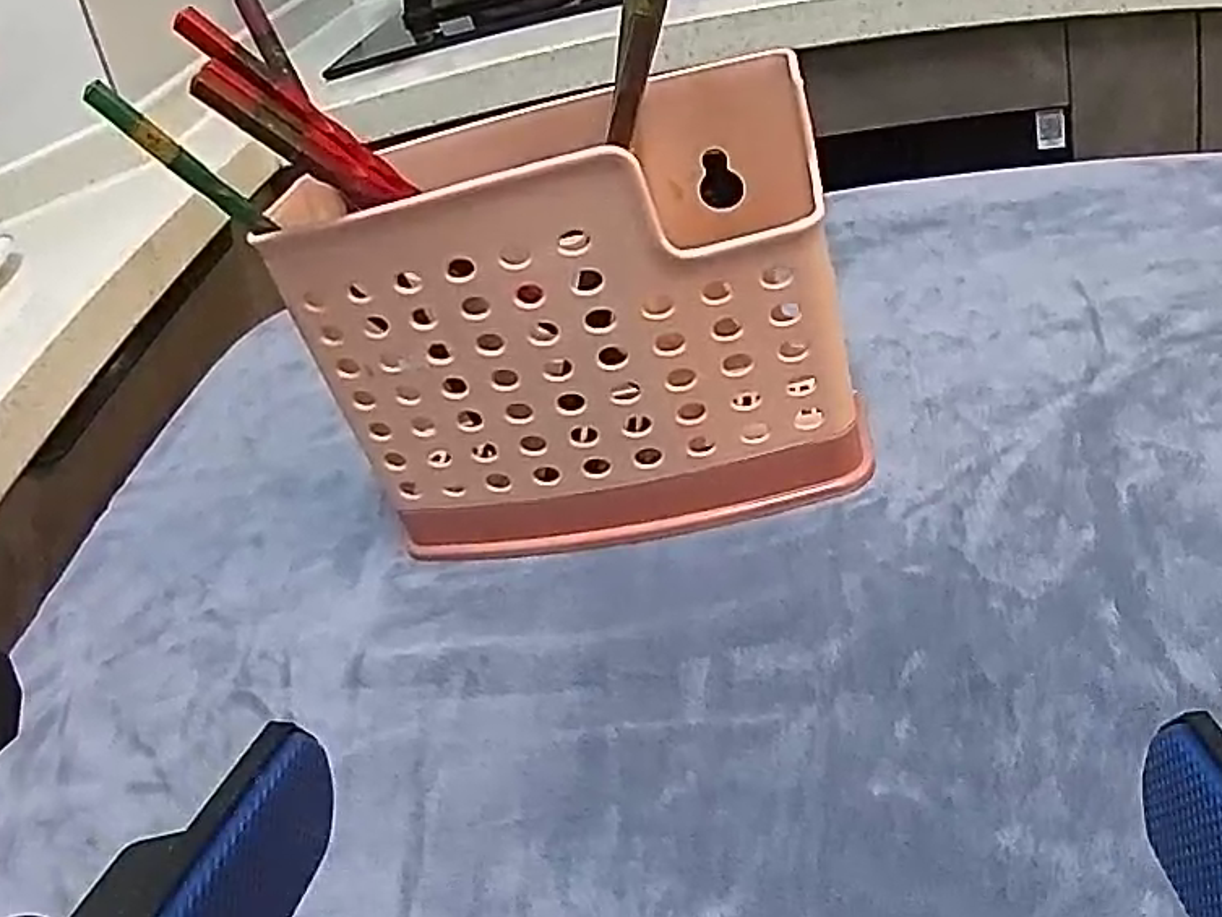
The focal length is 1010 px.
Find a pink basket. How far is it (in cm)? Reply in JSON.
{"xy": [583, 340], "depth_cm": 31.2}
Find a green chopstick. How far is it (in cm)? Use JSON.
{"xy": [104, 98], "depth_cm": 25.0}
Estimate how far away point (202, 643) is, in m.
0.361
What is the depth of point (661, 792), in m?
0.272
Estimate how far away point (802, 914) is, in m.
0.233
